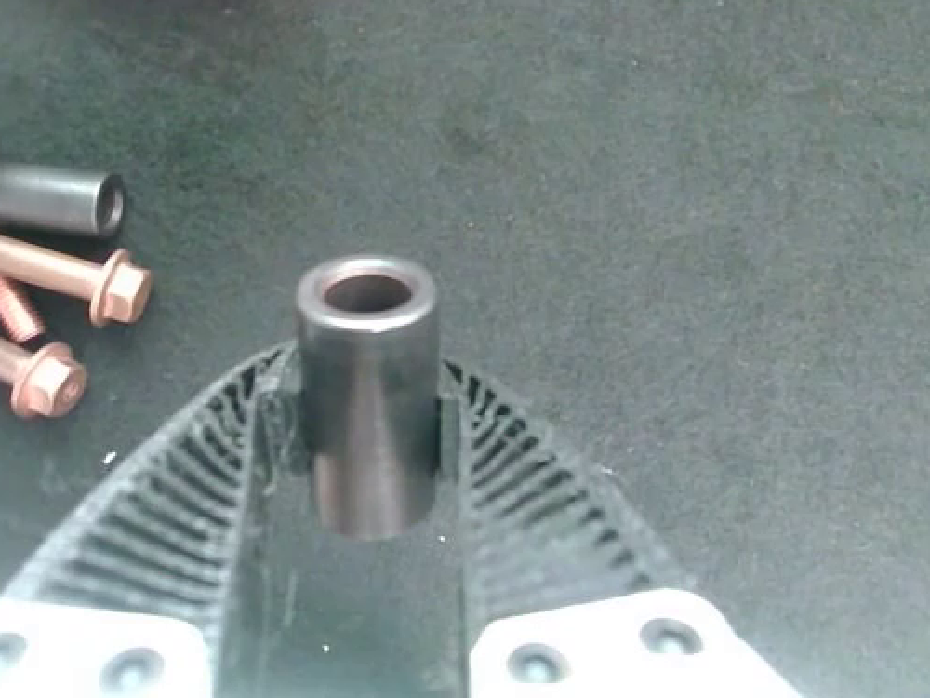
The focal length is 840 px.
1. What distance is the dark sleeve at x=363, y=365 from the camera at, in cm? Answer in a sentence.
Along the camera's viewing axis, the dark sleeve at x=363, y=365 is 11.4 cm out.
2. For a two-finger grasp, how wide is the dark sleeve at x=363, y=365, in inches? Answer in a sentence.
The dark sleeve at x=363, y=365 is approximately 0.8 in in width.
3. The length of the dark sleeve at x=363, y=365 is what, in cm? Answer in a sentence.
The longest side of the dark sleeve at x=363, y=365 is approximately 4.2 cm.
